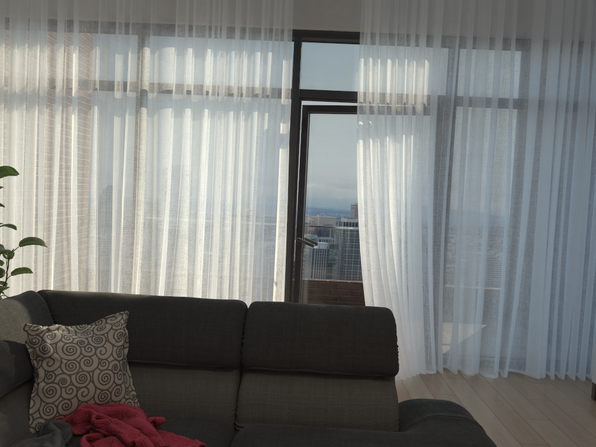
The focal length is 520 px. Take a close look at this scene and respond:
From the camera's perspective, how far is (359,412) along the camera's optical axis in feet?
6.64

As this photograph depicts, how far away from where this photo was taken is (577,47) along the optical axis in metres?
3.60

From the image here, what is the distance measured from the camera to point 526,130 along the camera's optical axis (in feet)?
12.0

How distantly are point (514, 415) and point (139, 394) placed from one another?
2239 millimetres

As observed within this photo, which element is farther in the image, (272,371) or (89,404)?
(272,371)

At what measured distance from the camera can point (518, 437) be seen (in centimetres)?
279

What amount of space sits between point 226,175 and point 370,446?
98.0 inches

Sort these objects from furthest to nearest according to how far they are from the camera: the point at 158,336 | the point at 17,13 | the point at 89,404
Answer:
the point at 17,13 > the point at 158,336 > the point at 89,404

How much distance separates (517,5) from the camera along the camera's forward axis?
3762mm

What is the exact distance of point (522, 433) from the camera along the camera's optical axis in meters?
2.85

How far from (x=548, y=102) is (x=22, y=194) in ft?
12.6

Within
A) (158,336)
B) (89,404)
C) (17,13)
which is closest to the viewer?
(89,404)

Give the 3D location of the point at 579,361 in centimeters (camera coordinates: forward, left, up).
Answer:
(377, -206, -101)

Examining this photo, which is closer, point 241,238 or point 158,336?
point 158,336

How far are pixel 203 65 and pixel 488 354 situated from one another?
2.91 metres

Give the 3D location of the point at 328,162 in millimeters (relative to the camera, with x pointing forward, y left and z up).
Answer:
(4152, -246, 489)

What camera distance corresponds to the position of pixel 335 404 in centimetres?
203

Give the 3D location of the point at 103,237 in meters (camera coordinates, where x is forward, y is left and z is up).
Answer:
(3.84, 1.45, -0.10)

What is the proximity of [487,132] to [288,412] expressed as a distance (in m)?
2.56

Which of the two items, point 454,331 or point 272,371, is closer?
point 272,371

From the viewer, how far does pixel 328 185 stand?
13.7 feet

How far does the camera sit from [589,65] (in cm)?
361

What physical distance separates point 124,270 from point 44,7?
195cm
